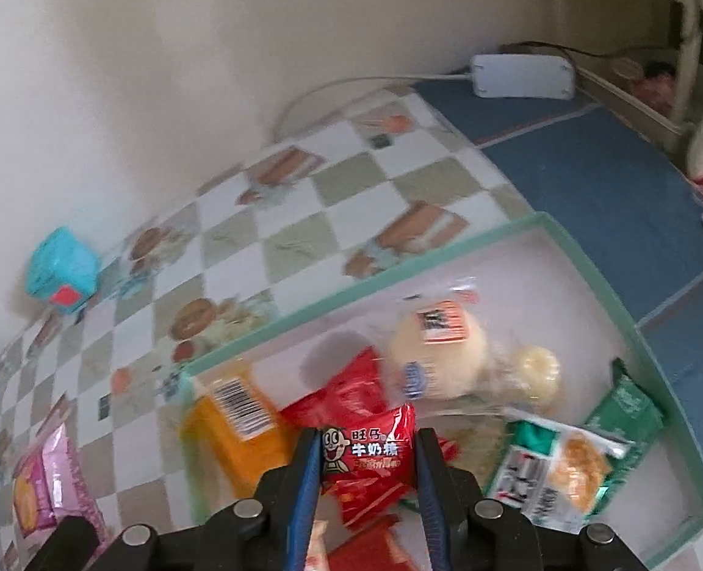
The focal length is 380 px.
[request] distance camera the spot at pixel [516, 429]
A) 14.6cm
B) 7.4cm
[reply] A) 14.6cm
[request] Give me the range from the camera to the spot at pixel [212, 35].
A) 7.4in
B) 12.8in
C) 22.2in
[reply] B) 12.8in
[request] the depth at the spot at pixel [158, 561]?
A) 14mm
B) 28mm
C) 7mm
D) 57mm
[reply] D) 57mm
